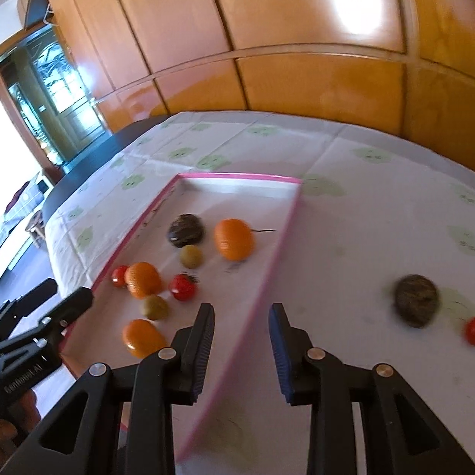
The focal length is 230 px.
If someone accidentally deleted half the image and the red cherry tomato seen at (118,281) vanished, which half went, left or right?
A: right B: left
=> B
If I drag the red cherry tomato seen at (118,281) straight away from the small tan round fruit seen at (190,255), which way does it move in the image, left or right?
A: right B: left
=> B
